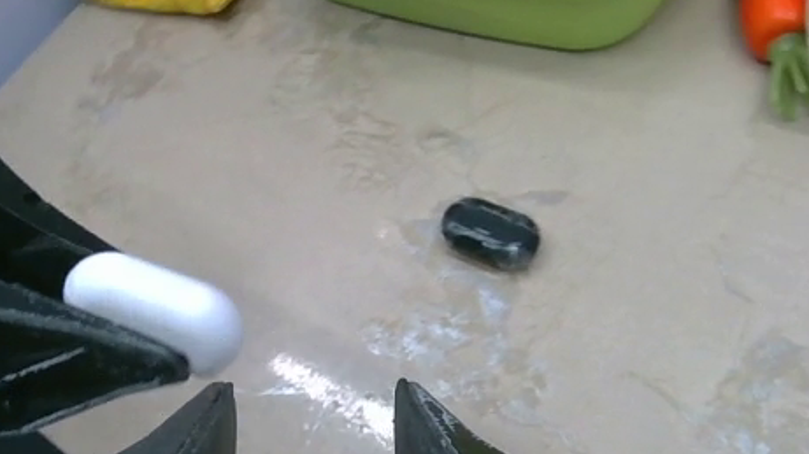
the small black oval case measured width (m): 0.039
the small black oval case longest dimension (m): 0.063
